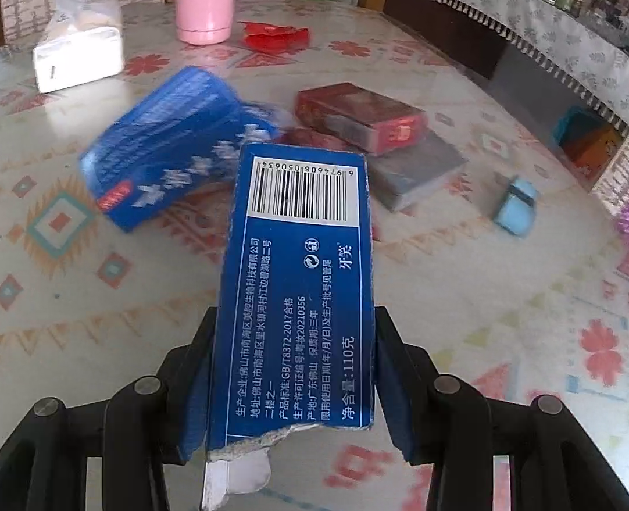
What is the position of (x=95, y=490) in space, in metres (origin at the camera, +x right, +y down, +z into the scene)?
(-0.092, 0.106, 0.108)

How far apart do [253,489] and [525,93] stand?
191.1cm

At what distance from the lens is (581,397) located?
6.58 inches

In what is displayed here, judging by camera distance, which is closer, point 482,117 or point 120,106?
point 120,106

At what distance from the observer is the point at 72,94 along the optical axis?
263 millimetres

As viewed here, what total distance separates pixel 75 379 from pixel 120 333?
0.111 feet

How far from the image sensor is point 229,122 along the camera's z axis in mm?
186

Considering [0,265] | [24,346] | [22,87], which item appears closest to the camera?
[24,346]

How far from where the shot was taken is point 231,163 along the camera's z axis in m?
0.187

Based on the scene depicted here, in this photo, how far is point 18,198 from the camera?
0.608 ft

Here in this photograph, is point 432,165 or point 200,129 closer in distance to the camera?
point 200,129

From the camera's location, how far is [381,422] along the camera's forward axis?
0.152 metres

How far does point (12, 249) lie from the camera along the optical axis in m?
0.163

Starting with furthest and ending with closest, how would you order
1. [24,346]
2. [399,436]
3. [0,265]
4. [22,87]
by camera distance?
1. [22,87]
2. [0,265]
3. [24,346]
4. [399,436]

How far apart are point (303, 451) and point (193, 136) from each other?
16.8cm

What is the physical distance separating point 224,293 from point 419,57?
1.494ft

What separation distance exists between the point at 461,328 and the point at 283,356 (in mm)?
130

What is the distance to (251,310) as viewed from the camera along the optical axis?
10.0 cm

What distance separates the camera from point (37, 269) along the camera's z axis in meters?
0.161

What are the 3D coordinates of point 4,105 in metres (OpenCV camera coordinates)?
(-0.327, -0.149, 0.244)

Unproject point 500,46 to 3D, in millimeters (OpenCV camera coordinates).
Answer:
(951, -1014, 1386)

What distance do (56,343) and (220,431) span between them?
11.9cm

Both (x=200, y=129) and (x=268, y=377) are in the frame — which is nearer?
(x=268, y=377)
